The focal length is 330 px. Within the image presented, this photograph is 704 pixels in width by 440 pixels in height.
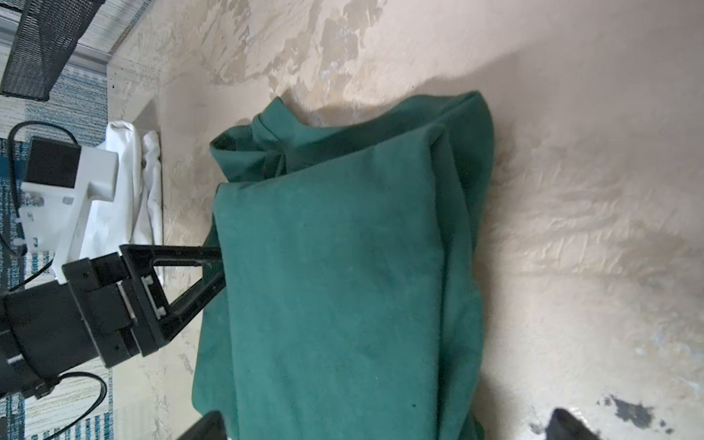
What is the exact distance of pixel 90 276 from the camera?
22.2cm

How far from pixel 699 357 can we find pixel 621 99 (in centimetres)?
9.5

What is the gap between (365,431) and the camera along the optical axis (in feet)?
0.512

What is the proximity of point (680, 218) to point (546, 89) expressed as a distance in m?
0.072

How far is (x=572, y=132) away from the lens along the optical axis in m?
0.136

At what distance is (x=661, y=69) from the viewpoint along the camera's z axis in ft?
0.383

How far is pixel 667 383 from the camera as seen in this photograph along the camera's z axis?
0.109 metres

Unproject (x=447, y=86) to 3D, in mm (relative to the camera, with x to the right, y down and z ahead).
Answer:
(53, -67, 180)

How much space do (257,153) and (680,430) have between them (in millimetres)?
279

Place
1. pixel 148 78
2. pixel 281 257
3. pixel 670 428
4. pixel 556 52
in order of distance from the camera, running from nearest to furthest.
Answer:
1. pixel 670 428
2. pixel 556 52
3. pixel 281 257
4. pixel 148 78

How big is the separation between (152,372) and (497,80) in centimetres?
54.3

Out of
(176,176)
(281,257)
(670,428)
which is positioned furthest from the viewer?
(176,176)

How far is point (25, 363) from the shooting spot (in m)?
0.221

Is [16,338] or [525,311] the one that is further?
[16,338]

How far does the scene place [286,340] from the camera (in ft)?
0.628

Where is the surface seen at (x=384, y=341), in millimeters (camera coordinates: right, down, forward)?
(15, 52, 148)

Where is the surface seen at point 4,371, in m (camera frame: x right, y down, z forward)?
(-0.207, 0.086, 0.215)

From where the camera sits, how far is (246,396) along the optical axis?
22.3 cm

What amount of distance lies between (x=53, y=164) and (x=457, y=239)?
0.957 ft

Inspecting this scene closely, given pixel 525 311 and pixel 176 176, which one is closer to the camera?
pixel 525 311

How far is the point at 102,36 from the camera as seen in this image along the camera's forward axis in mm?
639

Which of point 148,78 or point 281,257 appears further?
point 148,78

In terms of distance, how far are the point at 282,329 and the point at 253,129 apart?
0.545ft
